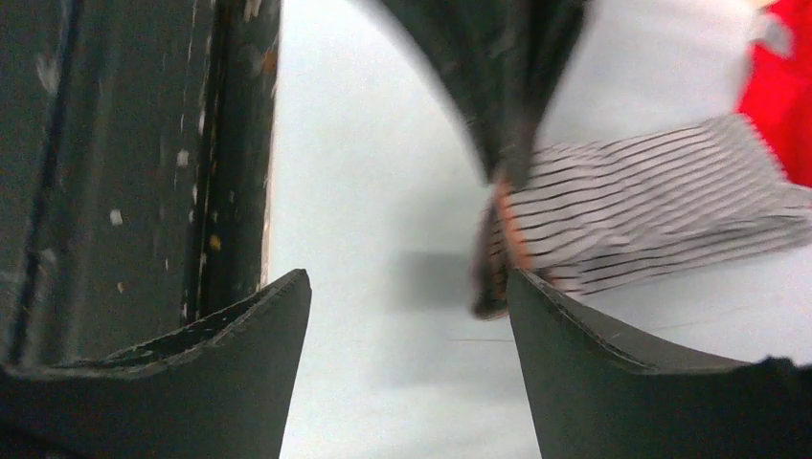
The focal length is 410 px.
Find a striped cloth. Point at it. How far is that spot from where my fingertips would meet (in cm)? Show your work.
Where the fingertips would meet: pixel (407, 278), depth ≈ 14.9 cm
Striped cloth: pixel (641, 207), depth ≈ 27.3 cm
Ahead = object depth - fingertip depth = 27.3 - 14.9 = 12.4 cm
Right of the fingertips ≈ 15.5 cm
Down from the fingertips ≈ -3.3 cm
Straight-line distance = sqrt(ahead^2 + right^2 + down^2) = sqrt(12.4^2 + 15.5^2 + (-3.3)^2) = 20.1 cm
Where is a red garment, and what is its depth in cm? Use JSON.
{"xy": [777, 99], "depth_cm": 31.1}
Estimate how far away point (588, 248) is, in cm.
25.2
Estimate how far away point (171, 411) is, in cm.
6.3
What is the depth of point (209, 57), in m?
0.21
